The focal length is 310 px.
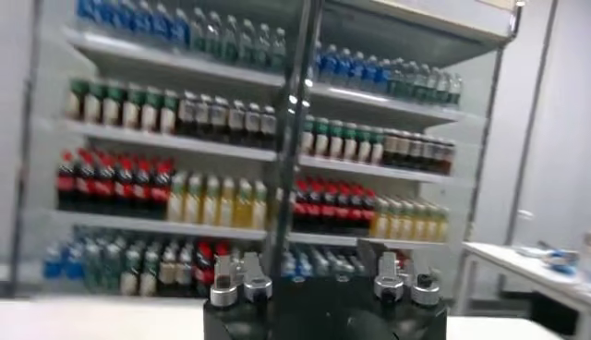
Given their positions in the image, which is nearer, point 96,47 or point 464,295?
point 96,47

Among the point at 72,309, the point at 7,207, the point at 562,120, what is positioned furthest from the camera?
the point at 562,120

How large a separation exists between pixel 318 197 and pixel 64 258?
1.082 m

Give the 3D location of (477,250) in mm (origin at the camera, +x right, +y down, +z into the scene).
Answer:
(836, 348, 1386)

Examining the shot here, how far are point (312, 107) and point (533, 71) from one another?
1924 millimetres

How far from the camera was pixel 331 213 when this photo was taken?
4.784 ft

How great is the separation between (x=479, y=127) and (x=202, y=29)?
1389 millimetres

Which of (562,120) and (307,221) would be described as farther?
(562,120)

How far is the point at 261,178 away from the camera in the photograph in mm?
1668

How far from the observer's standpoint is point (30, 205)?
1115mm

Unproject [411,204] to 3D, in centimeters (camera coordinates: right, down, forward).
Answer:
(59.3, 15.2, 155.6)

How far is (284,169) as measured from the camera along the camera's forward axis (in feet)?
4.162

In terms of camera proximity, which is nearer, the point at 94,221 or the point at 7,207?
the point at 94,221

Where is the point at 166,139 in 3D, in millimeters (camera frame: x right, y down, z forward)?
(-533, -144, 1255)

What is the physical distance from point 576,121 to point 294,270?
267.6cm

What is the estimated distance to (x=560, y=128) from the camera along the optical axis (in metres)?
2.438

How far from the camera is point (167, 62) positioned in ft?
4.146

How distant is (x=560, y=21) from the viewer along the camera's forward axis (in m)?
2.316

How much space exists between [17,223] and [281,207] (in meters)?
0.953

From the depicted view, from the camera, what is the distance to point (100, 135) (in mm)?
1212

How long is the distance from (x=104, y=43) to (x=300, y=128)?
85.3cm

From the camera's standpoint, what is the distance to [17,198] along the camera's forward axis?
1.062 meters

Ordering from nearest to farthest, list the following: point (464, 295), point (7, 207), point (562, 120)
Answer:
point (464, 295), point (7, 207), point (562, 120)
